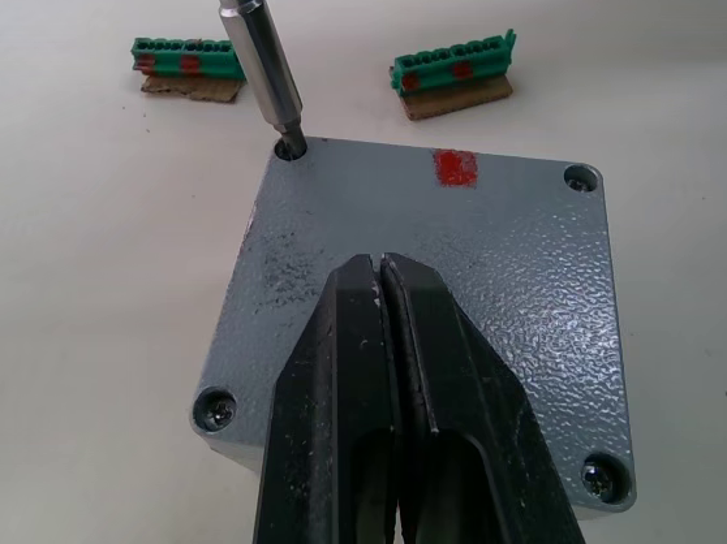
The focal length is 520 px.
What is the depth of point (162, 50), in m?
0.18
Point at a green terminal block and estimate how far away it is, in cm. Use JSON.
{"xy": [478, 59], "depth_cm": 17.6}
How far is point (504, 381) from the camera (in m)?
0.07
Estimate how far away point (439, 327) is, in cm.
7.0
